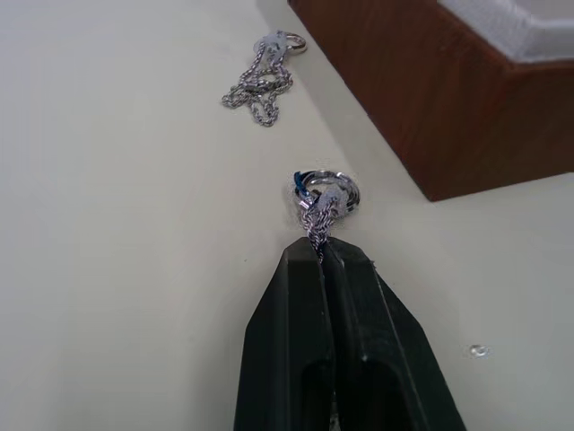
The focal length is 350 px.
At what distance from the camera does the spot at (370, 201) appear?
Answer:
12.4 centimeters
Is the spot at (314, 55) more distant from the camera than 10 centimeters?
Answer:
Yep
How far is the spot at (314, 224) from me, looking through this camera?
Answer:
10.3 centimeters
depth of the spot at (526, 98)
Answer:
9.6 centimeters
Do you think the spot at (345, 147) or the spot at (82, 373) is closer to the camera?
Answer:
The spot at (82, 373)
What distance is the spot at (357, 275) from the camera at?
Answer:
7.3 centimeters
